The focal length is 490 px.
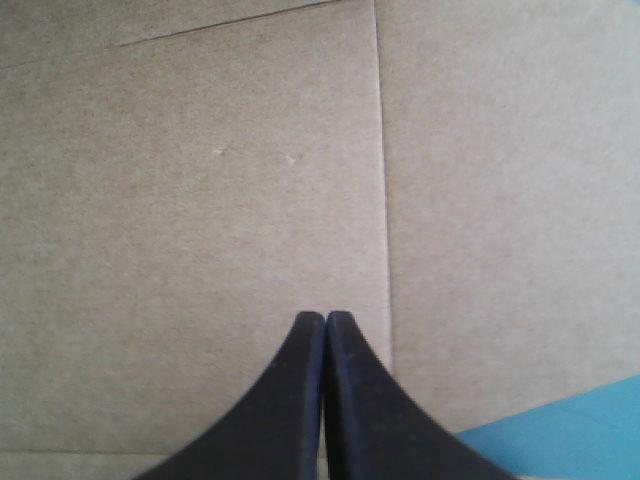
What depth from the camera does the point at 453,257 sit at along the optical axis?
25.3 centimetres

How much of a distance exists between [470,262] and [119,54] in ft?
0.82

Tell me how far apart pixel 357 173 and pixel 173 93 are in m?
0.13

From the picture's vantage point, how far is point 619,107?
0.27 meters

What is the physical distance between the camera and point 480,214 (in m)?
0.26

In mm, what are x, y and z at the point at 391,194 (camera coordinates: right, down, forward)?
(39, -12, 266)

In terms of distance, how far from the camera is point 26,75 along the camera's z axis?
0.33 meters

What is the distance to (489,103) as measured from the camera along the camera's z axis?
10.82 inches

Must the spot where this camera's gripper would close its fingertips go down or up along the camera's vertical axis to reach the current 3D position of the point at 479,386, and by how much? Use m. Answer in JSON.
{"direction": "down", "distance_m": 0.048}

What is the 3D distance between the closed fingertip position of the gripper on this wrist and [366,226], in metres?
0.15

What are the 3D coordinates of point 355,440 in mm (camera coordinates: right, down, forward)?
(5, 31, 68)

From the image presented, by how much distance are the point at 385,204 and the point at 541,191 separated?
0.08m

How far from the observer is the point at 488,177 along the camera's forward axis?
26.3 centimetres

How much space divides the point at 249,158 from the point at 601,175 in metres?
0.19

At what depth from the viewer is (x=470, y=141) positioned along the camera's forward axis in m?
0.27

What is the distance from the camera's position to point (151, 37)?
317 millimetres

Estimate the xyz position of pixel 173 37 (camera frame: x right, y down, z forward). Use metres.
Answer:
(-0.092, -0.113, 0.315)

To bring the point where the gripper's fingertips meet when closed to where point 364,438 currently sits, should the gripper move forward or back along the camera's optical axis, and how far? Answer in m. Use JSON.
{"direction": "back", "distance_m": 0.053}

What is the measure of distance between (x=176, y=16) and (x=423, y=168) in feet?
0.61

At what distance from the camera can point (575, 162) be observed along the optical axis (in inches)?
10.23

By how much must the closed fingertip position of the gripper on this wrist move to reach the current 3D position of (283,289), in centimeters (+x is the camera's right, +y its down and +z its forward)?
(-2.1, 0.7, 14.4)

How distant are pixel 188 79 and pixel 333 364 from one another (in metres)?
0.26
